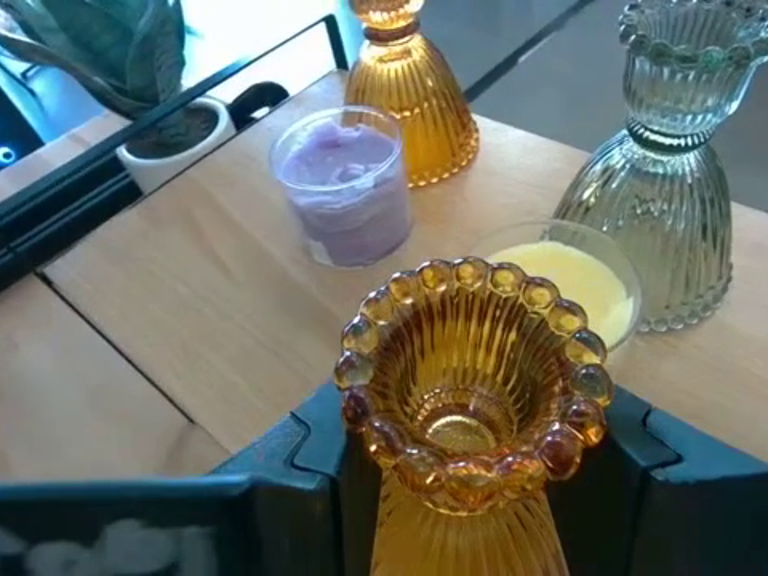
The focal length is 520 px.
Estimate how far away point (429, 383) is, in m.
0.10
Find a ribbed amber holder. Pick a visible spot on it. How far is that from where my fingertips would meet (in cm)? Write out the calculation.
Where the fingertips would meet: pixel (463, 376), depth ≈ 10.9 cm
Ribbed amber holder: pixel (476, 384), depth ≈ 9.7 cm
Ahead = object depth - fingertip depth = 9.7 - 10.9 = -1.2 cm
Right of the fingertips ≈ 0.1 cm
Down from the fingertips ≈ 0.0 cm
Total distance = √(ahead² + right² + down²) = √((-1.2)² + 0.1² + 0.0²) = 1.2 cm
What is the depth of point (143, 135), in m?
0.41
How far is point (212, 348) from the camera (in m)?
0.19
